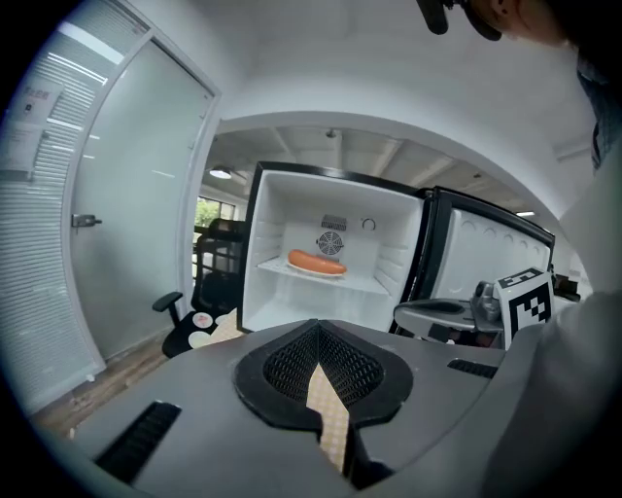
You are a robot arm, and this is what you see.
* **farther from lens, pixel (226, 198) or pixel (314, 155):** pixel (226, 198)
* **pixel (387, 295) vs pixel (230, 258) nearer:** pixel (387, 295)
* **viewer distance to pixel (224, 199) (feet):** 11
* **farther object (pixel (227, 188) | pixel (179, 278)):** pixel (227, 188)
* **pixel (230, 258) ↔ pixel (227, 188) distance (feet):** 11
